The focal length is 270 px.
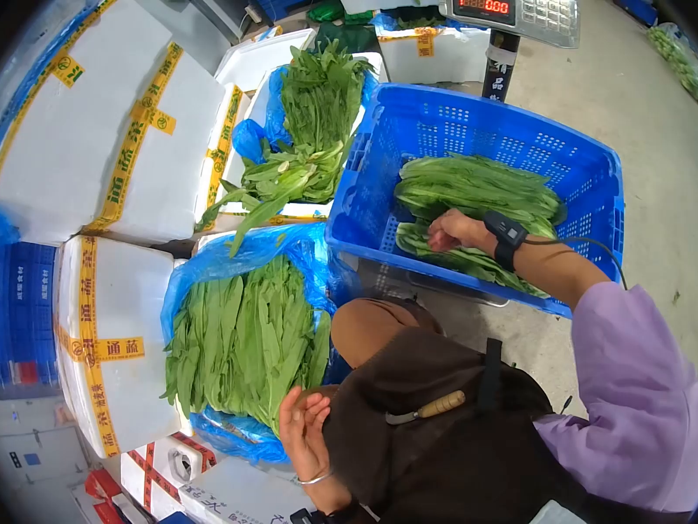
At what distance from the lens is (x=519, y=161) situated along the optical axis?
58.3 centimetres

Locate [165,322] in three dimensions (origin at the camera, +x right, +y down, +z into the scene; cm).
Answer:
(-52.8, 16.2, 62.3)

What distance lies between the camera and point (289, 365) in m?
0.562

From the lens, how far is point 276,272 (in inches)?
26.15

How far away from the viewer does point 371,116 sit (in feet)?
1.654

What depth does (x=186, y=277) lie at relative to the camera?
1.936 ft

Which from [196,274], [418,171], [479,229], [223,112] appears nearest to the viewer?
[479,229]

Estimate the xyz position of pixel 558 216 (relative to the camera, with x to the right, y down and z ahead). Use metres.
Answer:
(0.576, -0.137, 0.570)

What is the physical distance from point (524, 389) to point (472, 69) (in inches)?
45.40

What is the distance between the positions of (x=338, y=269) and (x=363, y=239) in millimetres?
99

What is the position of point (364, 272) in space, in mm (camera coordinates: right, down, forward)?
(50, 35, 891)

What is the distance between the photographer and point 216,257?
0.623m

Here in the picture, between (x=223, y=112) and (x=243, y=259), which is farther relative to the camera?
(x=223, y=112)

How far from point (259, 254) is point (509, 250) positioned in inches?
21.77

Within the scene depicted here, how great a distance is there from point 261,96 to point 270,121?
0.111 m

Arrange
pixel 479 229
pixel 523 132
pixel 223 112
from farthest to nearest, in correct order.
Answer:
pixel 223 112, pixel 523 132, pixel 479 229

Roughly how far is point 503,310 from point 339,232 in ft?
1.982

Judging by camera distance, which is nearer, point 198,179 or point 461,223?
point 461,223

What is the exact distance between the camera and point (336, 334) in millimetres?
437

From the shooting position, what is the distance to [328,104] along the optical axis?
705 mm

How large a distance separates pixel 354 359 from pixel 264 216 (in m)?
0.432

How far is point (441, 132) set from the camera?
0.610m

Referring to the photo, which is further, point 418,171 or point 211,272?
point 418,171
